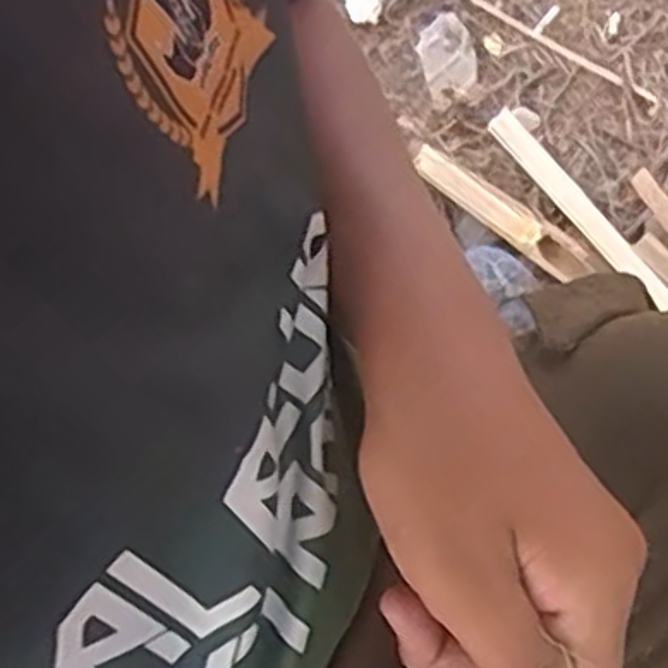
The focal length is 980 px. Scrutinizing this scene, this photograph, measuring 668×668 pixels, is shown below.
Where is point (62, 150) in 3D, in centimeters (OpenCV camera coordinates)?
(-5.4, -3.7, 21.7)

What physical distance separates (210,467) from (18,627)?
0.061m

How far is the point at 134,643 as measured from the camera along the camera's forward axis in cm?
28.7

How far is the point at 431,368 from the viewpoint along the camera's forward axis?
286 mm

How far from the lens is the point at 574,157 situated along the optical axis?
91.7cm

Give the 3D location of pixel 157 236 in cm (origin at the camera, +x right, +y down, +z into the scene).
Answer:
(-4.1, -2.3, 24.8)

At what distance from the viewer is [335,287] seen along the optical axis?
33.4cm

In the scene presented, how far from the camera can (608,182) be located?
0.905m

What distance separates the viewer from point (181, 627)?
0.982ft

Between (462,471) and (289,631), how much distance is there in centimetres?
9.1

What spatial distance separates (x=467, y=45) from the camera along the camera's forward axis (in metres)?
0.974

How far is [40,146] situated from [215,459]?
0.096 m

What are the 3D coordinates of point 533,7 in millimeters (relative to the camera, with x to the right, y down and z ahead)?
(201, -325, 994)

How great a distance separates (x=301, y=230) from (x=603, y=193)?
0.645 metres

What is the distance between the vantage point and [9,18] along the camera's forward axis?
20.9 centimetres

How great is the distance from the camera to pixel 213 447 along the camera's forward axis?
26.8 cm
